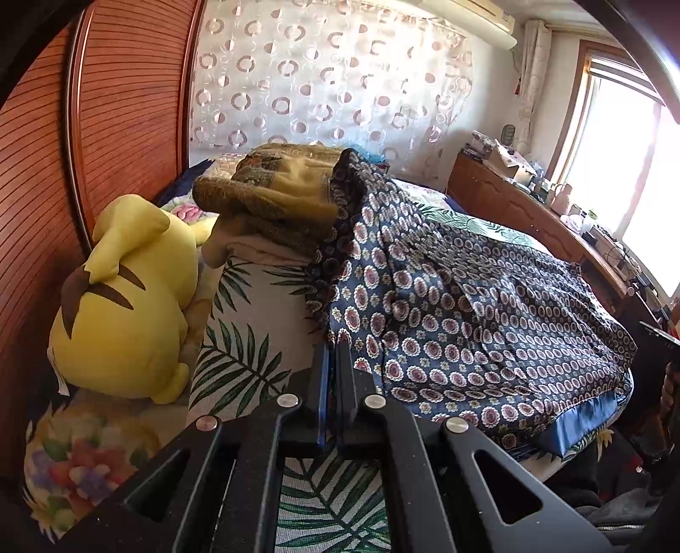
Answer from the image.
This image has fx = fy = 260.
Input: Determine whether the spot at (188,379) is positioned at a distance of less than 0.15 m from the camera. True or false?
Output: false
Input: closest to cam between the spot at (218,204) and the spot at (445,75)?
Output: the spot at (218,204)
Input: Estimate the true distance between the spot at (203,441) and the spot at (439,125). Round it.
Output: around 2.28 m
